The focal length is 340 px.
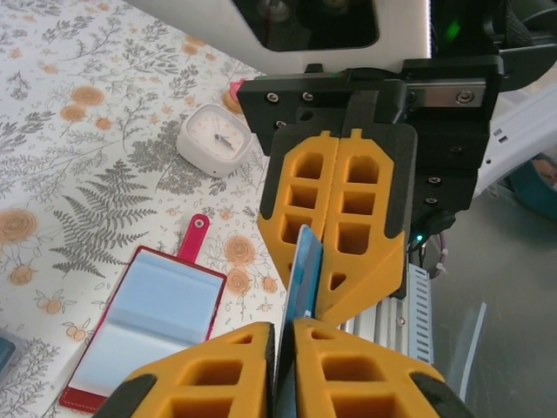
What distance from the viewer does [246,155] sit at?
0.47 m

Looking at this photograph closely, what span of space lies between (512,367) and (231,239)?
0.43m

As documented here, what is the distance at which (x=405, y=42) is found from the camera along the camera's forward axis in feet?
0.39

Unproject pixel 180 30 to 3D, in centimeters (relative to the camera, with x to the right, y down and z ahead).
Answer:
(-17.6, -33.4, 63.4)

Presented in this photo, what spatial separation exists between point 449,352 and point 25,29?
0.76 metres

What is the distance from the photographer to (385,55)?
0.13 metres

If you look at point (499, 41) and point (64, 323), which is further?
point (64, 323)

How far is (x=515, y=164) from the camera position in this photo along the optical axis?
1.213ft

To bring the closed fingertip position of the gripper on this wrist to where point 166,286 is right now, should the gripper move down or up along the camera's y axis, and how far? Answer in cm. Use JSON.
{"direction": "down", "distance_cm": 4.5}

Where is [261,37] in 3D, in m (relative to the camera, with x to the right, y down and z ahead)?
(-0.005, -0.061, 0.121)

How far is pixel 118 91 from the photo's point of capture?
0.50 meters

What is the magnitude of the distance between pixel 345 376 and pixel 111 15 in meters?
0.71

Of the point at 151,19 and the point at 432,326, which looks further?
the point at 151,19

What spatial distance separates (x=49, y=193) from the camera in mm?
376

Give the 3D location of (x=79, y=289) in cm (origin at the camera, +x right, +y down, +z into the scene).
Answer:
(-19.1, 7.9, 33.3)

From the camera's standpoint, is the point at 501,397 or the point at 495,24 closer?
the point at 495,24

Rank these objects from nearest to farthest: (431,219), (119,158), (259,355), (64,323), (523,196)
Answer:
(259,355), (64,323), (431,219), (119,158), (523,196)

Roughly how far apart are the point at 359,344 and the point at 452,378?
1.476ft

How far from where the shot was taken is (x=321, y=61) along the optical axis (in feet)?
0.46

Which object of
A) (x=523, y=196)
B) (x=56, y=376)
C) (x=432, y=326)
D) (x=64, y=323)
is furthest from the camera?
(x=523, y=196)

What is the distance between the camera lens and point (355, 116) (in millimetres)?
125

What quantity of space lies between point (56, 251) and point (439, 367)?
467mm

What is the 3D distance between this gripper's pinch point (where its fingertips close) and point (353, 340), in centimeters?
2.3

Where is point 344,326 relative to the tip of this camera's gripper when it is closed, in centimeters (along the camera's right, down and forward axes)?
(8.2, 10.8, 32.2)

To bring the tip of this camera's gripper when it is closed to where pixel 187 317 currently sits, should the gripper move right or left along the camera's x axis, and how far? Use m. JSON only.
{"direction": "left", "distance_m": 0.091}

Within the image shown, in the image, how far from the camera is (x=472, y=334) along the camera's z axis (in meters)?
0.48

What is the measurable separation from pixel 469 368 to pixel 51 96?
660mm
